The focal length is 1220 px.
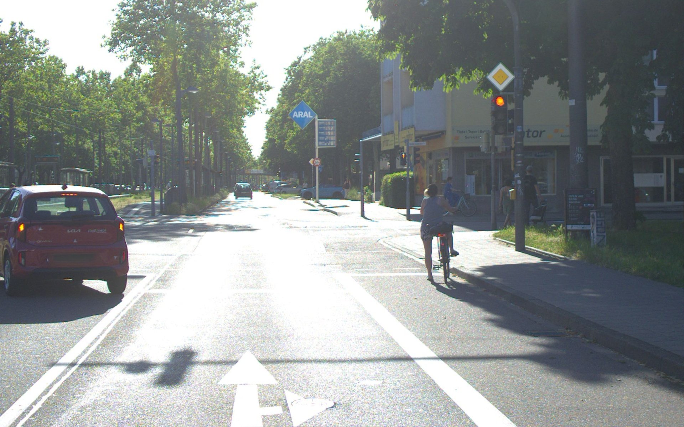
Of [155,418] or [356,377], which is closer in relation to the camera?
[155,418]

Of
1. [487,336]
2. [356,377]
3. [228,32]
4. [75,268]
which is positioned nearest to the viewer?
[356,377]

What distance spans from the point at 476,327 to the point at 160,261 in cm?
1096

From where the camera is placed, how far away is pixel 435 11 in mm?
26756

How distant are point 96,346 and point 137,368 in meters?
1.54

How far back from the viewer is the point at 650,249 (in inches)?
879

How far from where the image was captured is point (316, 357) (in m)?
11.0

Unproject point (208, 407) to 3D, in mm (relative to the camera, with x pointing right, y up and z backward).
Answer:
(-902, -1363, -8412)

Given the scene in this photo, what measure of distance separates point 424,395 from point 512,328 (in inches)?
179

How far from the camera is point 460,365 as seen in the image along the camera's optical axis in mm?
10541

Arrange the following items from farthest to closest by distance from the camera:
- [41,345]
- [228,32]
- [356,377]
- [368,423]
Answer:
[228,32], [41,345], [356,377], [368,423]

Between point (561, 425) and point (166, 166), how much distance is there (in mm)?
49651

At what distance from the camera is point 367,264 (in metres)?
22.6

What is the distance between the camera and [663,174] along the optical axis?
56981mm

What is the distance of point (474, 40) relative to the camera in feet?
97.7

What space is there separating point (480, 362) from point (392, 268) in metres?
10.9

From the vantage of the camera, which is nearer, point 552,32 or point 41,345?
point 41,345

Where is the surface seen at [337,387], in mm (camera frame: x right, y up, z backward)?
(-19, -1352, -9295)

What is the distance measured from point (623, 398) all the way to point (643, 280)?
813 cm

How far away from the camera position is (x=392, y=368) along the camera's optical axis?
1043cm

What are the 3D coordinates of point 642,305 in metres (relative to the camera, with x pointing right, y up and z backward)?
(3.52, -1.11, -14.17)

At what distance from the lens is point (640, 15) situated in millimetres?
24909

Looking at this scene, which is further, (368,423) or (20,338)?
(20,338)
